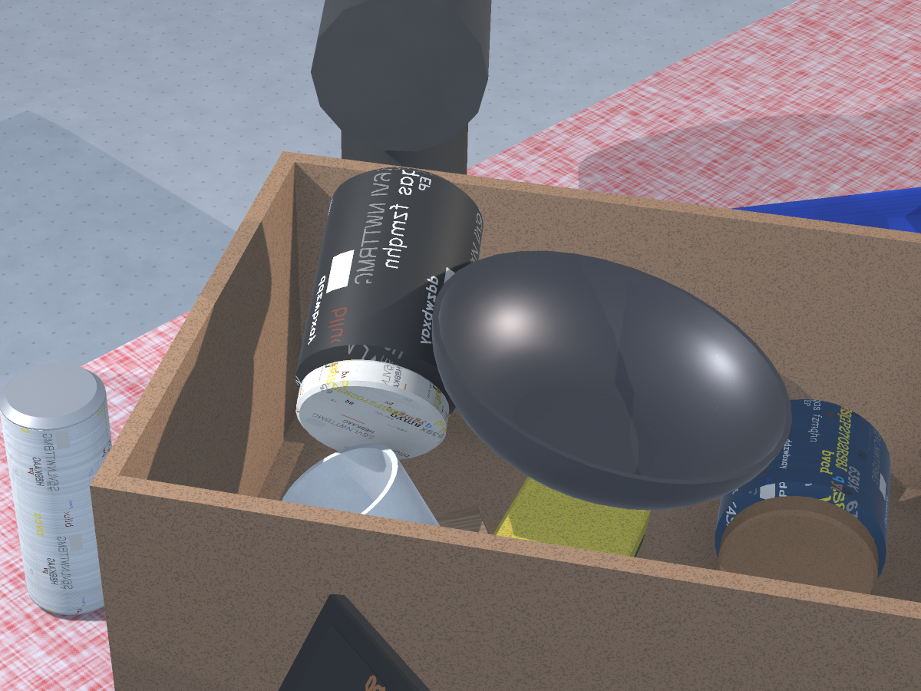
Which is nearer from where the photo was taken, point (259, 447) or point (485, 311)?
point (485, 311)

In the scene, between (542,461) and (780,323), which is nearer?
(542,461)

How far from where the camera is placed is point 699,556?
42.11 inches

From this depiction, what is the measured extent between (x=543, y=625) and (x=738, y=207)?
552 mm

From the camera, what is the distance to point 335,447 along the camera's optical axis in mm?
970

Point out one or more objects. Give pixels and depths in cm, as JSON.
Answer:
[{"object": "bowl", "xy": [606, 380], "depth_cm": 99.1}]

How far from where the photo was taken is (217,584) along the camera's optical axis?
0.871 m

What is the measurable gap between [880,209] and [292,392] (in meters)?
0.461

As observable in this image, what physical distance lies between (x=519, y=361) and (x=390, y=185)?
4.35 inches

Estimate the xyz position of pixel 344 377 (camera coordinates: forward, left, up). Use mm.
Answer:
(918, 55, -15)

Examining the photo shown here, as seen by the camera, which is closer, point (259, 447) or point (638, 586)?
point (638, 586)

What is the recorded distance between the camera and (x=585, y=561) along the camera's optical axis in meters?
0.818

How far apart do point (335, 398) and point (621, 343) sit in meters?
0.162

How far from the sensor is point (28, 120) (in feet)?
10.150

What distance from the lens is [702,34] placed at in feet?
11.100

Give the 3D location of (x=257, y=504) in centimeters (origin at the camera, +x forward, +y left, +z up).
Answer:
(84.4, 8.9, -6.9)

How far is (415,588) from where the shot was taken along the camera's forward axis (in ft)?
2.775

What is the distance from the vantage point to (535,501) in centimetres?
101.4
